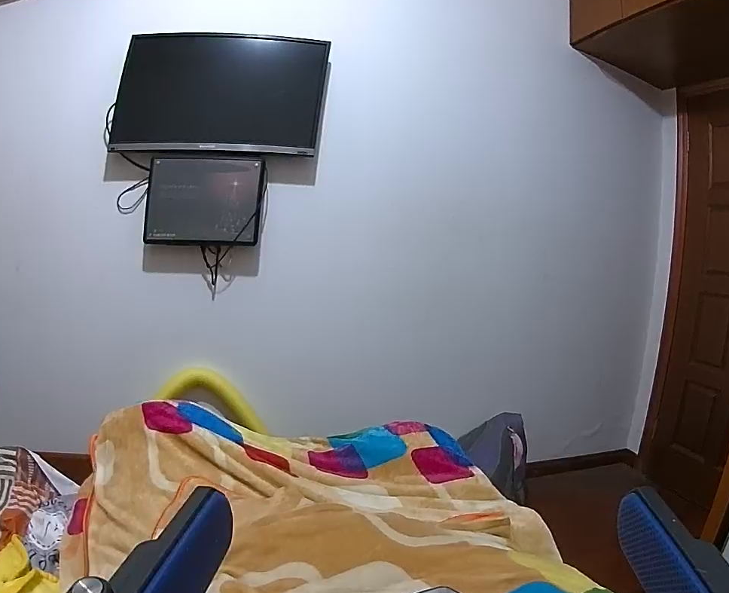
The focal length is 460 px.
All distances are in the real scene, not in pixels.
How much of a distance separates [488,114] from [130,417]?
5.330ft

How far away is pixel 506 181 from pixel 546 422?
1.080m

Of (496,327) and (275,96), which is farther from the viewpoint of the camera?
(496,327)

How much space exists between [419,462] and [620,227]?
5.376ft

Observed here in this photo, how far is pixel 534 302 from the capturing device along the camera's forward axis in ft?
6.044

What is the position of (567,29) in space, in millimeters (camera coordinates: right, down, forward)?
(886, -1296, 1768)

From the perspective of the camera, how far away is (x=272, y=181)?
155.7 cm

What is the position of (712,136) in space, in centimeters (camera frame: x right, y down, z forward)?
(159.3, -83.6, 164.7)

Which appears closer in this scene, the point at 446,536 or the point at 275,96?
the point at 446,536

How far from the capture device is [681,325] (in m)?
1.822

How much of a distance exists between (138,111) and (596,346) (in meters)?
2.130

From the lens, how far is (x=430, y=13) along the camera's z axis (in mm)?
1620

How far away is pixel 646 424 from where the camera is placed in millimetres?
1973

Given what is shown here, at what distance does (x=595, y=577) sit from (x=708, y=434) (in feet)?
3.041

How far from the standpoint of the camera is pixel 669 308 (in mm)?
1906

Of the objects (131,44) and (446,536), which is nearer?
(446,536)

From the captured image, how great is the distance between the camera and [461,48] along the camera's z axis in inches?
65.56

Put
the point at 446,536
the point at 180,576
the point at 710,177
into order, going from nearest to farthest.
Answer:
1. the point at 180,576
2. the point at 446,536
3. the point at 710,177

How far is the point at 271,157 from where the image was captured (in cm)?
154.8

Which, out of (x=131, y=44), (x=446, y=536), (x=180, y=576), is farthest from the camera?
(x=131, y=44)

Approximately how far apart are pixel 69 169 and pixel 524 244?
1.779 metres

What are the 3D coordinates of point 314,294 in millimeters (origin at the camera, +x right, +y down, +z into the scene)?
(-176, -10, 1627)

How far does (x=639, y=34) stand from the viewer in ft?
4.805
